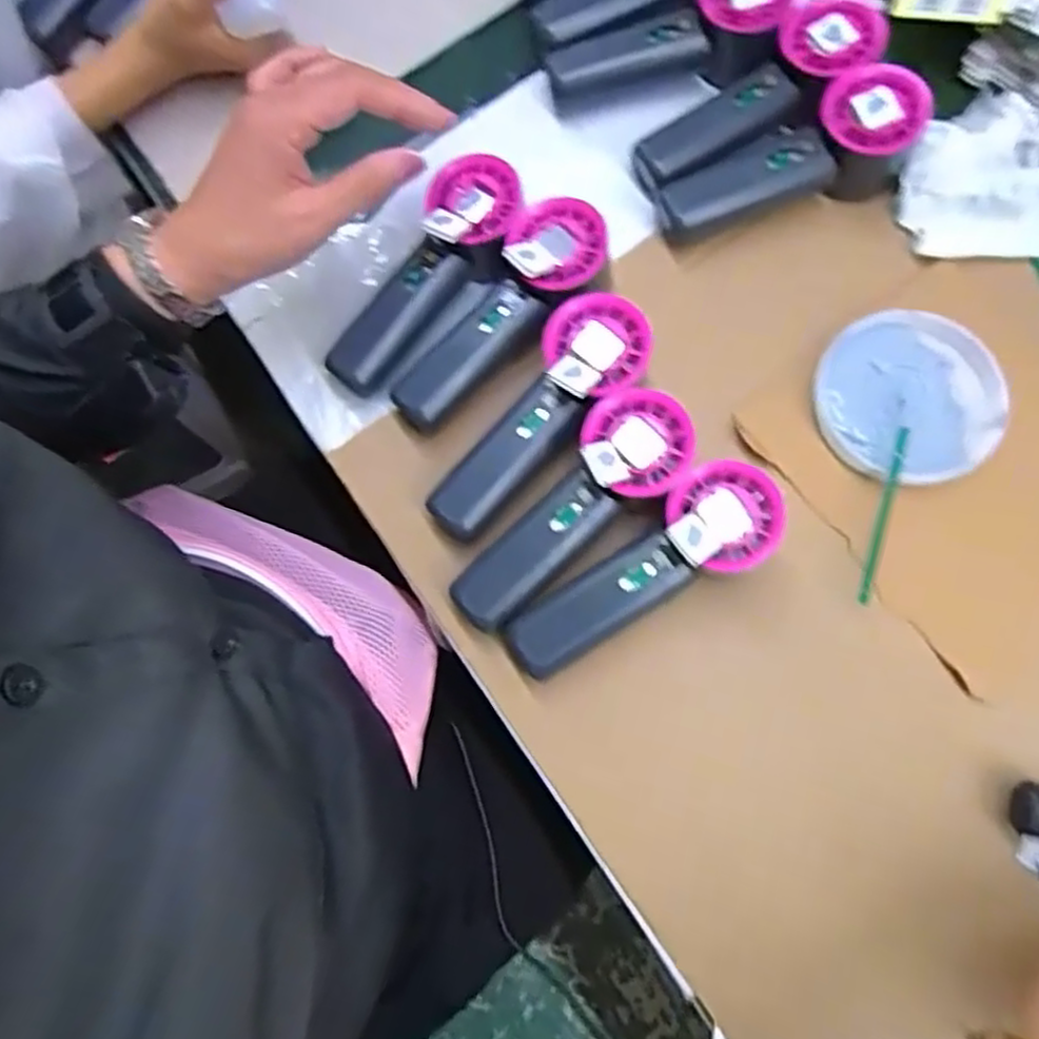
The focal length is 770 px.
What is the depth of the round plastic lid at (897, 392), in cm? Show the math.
Endpoints: (812, 397), (1009, 397)
Real span ≈ 11.2 cm
Span in pixels = 1009 − 812 = 197 px
Depth = focal length × real span / span in pixels = 770 × 11.2 / 197 = 43.8 cm
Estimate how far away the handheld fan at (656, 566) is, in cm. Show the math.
Endpoints: (504, 638), (780, 490)
Real span ≈ 16.1 cm
Span in pixels = √((780 − 504)² + (638 − 490)²) = 313 px
Depth = focal length × real span / span in pixels = 770 × 16.1 / 313 = 39.6 cm
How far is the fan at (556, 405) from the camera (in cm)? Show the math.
Endpoints: (429, 512), (637, 306)
Real span ≈ 15.9 cm
Span in pixels = √((637 − 429)² + (512 − 306)²) = 293 px
Depth = focal length × real span / span in pixels = 770 × 15.9 / 293 = 41.8 cm
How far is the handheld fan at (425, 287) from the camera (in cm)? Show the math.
Endpoints: (503, 159), (361, 397)
Real span ≈ 16.2 cm
Span in pixels = √((503 − 361)² + (397 − 159)²) = 277 px
Depth = focal length × real span / span in pixels = 770 × 16.2 / 277 = 45.0 cm
